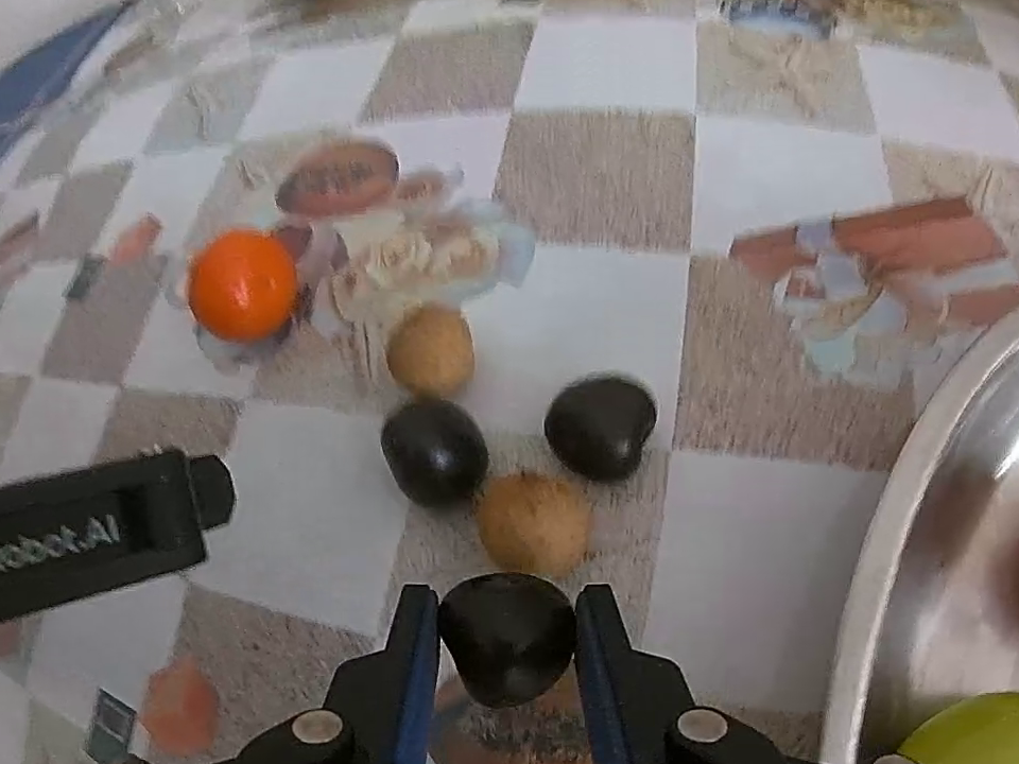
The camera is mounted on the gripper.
In a list sorted by increasing x-coordinate, would an object exactly at the image centre come before or after the orange located at (241, 284)? Answer in JSON.
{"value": "after"}
In a re-render with exponential distance fog, which would show weaker contrast, the glossy black fruit located at (505, 636) or the orange located at (241, 284)? Answer in JSON.
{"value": "the orange"}
In the OpenGL convention, where the camera looks down the negative z axis, which object has the more negative z value, the glossy black fruit located at (505, 636) or the orange located at (241, 284)? Answer in JSON.
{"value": "the orange"}
If a detector's box for the orange located at (241, 284) landed squarely on the glossy black fruit located at (505, 636), is the box displaced to the left or right of where it belongs? Answer in JSON.
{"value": "right"}
